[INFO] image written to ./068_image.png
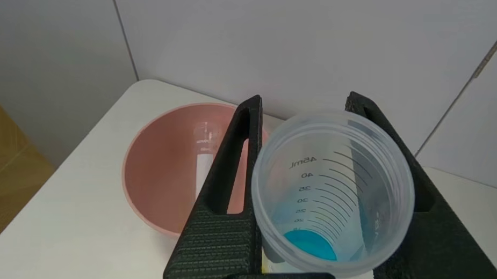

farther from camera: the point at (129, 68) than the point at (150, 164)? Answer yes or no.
yes
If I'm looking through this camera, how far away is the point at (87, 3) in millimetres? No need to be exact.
436
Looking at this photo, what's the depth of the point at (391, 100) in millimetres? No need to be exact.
374
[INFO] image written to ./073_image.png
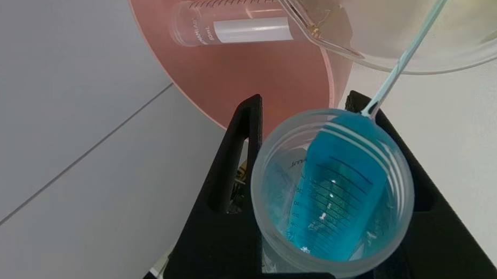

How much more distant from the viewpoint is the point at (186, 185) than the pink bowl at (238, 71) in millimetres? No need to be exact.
356
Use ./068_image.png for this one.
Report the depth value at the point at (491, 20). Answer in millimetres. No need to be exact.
266
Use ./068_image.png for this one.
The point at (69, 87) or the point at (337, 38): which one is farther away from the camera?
point at (69, 87)
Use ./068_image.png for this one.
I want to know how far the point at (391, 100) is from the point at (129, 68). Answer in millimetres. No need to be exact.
368
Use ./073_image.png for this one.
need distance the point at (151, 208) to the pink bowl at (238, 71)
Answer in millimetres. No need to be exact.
360
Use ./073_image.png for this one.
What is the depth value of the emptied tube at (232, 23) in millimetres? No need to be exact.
211
